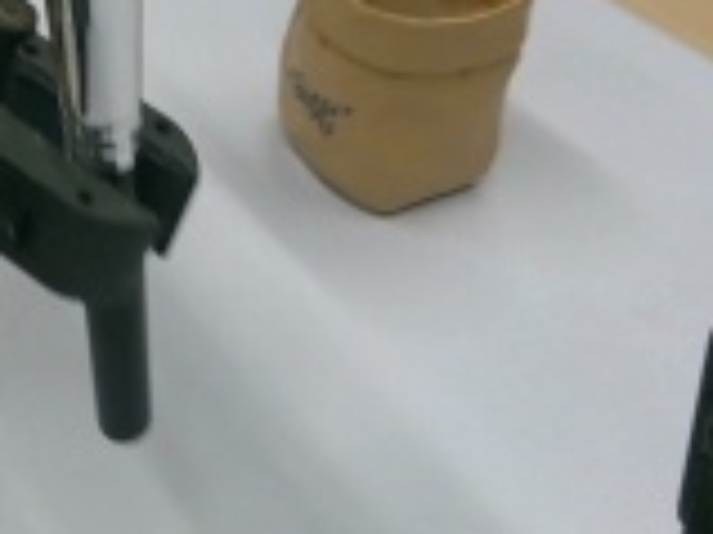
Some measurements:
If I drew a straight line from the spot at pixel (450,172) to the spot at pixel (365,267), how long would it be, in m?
About 0.046 metres, straight-line.
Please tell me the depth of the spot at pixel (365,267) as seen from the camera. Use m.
Approximately 0.326 metres.
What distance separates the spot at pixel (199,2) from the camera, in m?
0.443 metres or so.
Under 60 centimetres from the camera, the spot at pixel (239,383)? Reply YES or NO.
YES
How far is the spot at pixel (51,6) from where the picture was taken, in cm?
Around 13.8 centimetres.
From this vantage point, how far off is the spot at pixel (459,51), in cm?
It's 30.4 centimetres away.
